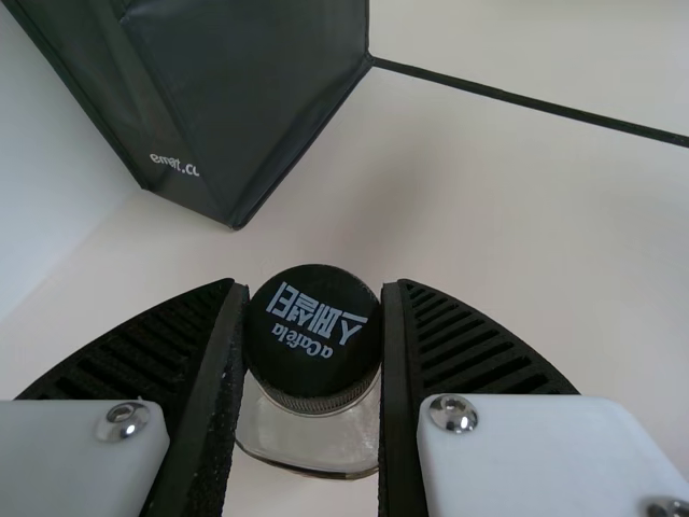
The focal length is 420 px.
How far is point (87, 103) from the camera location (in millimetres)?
345

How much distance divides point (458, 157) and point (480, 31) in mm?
226

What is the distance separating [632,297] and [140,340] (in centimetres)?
36.7

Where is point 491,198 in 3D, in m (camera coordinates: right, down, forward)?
(0.139, -0.050, 0.397)

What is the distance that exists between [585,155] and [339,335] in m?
0.404

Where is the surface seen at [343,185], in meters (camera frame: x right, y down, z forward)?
(0.000, -0.066, 0.420)

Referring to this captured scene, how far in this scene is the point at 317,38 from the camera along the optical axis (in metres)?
0.395

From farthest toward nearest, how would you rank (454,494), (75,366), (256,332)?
1. (256,332)
2. (75,366)
3. (454,494)

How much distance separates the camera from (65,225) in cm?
38.8

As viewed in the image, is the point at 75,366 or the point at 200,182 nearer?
the point at 75,366

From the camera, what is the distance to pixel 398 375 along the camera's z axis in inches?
3.46

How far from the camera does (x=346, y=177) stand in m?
0.426

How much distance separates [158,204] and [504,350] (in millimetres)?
408

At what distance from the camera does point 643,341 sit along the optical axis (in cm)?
31.5

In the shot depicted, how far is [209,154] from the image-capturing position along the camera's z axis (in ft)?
1.123

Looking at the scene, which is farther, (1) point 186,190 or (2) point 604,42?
(2) point 604,42

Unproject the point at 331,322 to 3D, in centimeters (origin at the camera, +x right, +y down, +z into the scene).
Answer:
(-0.4, 1.9, 11.5)

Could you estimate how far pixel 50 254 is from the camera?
38.6 cm

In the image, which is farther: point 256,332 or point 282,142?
point 282,142

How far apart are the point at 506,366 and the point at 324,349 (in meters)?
0.046

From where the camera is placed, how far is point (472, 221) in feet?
1.263

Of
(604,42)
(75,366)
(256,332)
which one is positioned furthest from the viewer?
(604,42)
